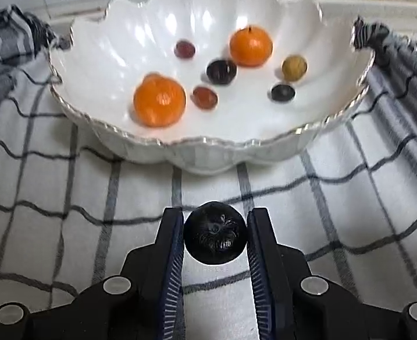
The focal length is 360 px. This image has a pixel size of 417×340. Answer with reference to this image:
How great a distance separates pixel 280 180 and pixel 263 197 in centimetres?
2.1

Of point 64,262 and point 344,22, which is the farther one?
point 344,22

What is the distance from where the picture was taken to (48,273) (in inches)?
8.63

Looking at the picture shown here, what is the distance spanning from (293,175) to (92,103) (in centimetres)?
17.7

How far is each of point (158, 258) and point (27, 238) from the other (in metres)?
0.189

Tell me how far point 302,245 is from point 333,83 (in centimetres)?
16.2

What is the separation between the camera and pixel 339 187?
0.854ft

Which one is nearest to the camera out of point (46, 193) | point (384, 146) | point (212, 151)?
point (212, 151)

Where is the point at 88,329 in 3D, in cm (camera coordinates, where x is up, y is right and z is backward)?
(-3.3, -2.4, -6.5)

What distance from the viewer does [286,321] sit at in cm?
7.1

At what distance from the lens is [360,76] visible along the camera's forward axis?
0.264 metres

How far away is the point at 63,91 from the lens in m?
0.257

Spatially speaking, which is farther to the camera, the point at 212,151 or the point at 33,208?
the point at 33,208

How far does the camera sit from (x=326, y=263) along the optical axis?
0.216 metres

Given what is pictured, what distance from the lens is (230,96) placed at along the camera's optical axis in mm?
335

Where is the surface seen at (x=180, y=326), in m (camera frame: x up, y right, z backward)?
(-0.093, -0.016, -0.197)

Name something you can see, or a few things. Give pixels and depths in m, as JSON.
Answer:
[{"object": "small berry", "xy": [216, 233], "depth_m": 0.120}]

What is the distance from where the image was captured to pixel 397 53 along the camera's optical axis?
33.6 centimetres
